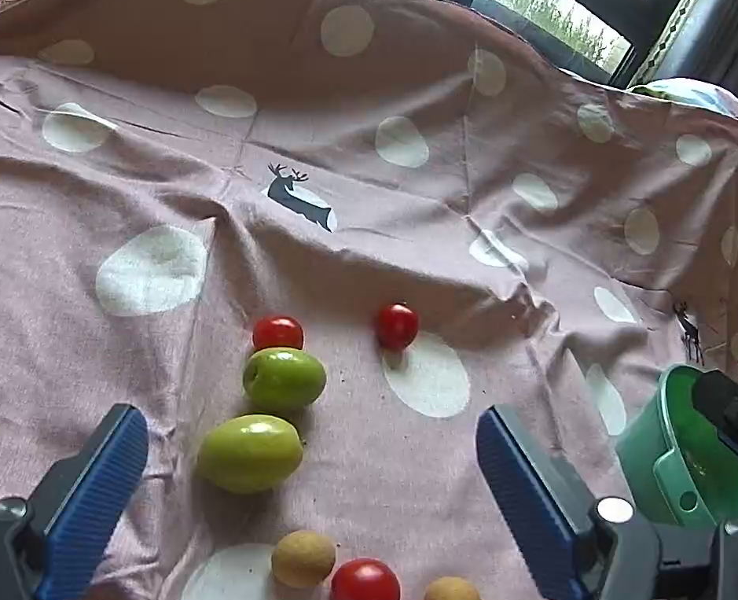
farthest of the spot at [519, 291] and the spot at [153, 4]: the spot at [153, 4]
the spot at [677, 487] depth value: 8.7 inches
deeper of the spot at [65, 542] and the spot at [40, 20]: the spot at [40, 20]
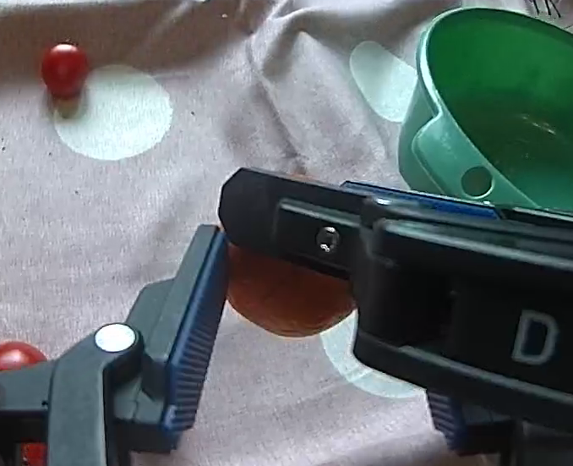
farthest of the spot at [566, 40] and the spot at [308, 224]: the spot at [566, 40]
the spot at [331, 84] depth value: 10.7 inches
deeper of the spot at [406, 3] and the spot at [507, 118]: the spot at [406, 3]
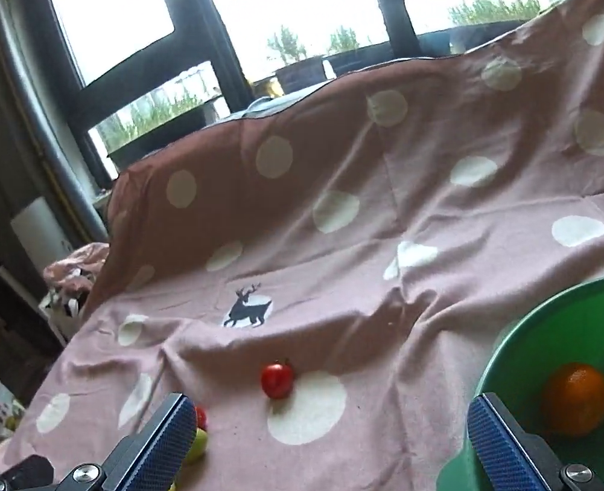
farthest of the spot at [583, 75] and the spot at [554, 287]: the spot at [583, 75]
the spot at [574, 67] depth value: 15.8 inches
deeper of the spot at [136, 134] and the spot at [266, 249]: the spot at [136, 134]
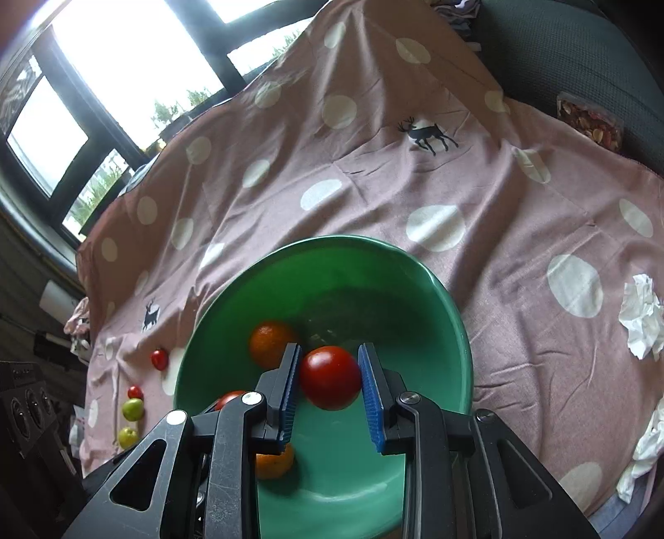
farthest of the spot at [176, 272] and the spot at [447, 203]: the spot at [176, 272]
the spot at [438, 208] depth value: 10.0 inches
deeper of the spot at [326, 460] and the spot at [495, 99]: the spot at [495, 99]
